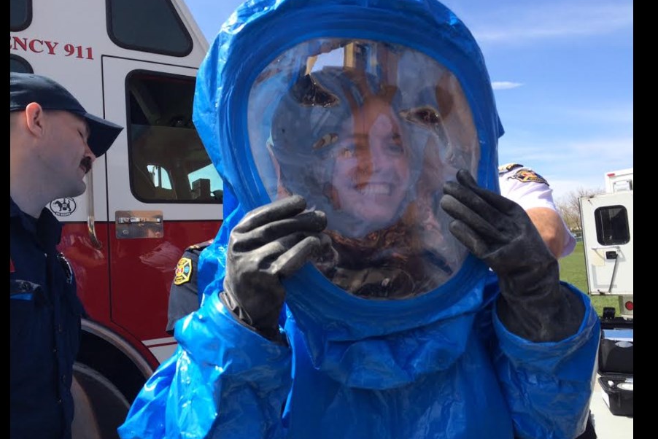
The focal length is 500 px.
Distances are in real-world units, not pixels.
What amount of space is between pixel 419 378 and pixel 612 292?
5.78 metres

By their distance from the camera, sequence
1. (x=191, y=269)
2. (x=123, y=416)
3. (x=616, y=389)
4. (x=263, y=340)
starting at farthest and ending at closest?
(x=616, y=389) > (x=123, y=416) > (x=191, y=269) > (x=263, y=340)

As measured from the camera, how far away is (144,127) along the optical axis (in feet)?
8.73

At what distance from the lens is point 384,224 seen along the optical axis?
1024 mm

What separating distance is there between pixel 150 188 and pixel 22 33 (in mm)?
910

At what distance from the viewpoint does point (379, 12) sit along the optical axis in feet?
3.21

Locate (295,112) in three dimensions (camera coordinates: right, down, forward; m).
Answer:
(-0.07, -0.23, 1.08)

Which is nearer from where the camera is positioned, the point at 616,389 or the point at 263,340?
the point at 263,340

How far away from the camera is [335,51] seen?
1.03m

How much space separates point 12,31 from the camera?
228 centimetres

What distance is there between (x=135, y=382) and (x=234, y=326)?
1981 millimetres

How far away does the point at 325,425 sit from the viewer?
938 millimetres

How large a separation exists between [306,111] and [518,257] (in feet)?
1.71

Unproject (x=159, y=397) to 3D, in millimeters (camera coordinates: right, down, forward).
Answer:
(-340, 357, 1004)

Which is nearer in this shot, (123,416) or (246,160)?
(246,160)

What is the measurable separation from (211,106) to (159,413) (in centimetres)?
63

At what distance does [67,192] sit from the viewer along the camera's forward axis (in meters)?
1.90

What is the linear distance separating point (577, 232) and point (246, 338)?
1527 centimetres

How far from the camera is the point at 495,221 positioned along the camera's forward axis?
34.5 inches

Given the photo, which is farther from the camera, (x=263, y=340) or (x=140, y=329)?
(x=140, y=329)

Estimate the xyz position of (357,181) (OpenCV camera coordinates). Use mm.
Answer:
(58, -77, 1011)

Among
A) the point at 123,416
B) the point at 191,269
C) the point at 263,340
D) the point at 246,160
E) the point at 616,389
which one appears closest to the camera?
the point at 263,340

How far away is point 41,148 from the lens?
70.6 inches
